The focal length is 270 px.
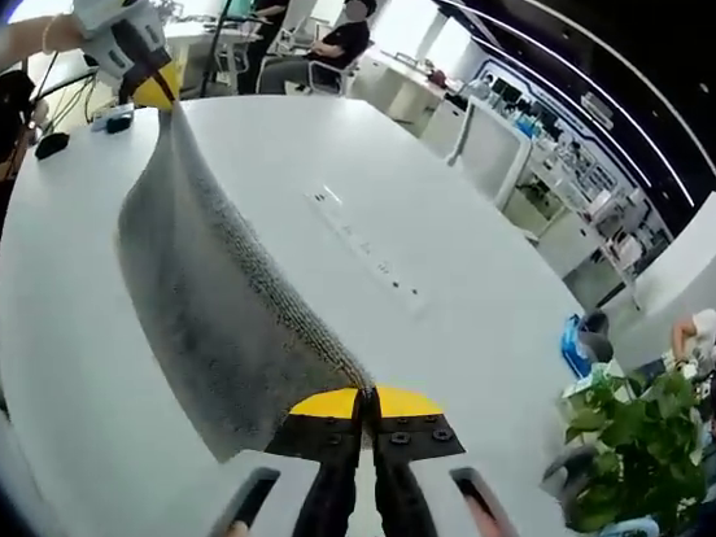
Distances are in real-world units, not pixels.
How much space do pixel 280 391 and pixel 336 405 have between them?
66 mm

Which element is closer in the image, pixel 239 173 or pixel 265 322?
pixel 265 322

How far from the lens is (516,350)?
0.424 metres

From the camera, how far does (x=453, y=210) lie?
636mm

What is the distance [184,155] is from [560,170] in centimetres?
333.9

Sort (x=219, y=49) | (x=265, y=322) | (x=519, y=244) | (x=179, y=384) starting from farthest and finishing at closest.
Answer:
(x=219, y=49), (x=519, y=244), (x=179, y=384), (x=265, y=322)

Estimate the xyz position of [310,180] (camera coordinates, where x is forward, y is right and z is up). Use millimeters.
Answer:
(482, -87, 161)

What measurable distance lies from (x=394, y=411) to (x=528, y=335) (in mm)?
512

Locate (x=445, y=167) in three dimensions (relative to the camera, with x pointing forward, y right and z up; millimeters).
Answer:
(810, 281, 323)

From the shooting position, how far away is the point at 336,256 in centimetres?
39.5

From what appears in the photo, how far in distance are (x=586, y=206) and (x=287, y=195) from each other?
327.6 centimetres

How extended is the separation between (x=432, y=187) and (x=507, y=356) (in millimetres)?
451

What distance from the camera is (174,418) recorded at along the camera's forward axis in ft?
0.605

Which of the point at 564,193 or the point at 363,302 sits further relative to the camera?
the point at 564,193

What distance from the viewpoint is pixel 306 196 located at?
0.451 meters

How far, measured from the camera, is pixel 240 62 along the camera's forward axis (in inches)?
68.34

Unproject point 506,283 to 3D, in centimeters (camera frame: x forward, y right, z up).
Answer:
(54.4, 32.8, -3.4)

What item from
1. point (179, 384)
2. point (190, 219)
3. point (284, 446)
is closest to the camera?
point (284, 446)

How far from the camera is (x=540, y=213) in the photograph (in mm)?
3824

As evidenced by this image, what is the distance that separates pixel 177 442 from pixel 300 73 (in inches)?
86.71

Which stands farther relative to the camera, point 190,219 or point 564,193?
point 564,193

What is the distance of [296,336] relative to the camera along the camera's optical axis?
13.0 cm

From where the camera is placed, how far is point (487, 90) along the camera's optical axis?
435.7cm
